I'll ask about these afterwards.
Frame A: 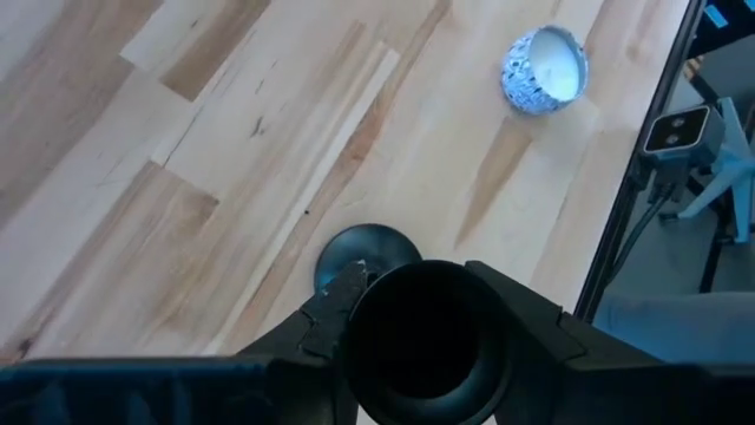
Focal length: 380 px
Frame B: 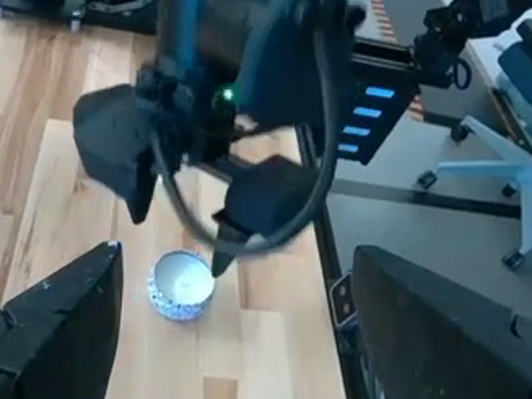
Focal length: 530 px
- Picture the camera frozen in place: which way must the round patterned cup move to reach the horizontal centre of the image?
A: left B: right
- B
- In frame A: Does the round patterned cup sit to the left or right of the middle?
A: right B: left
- A
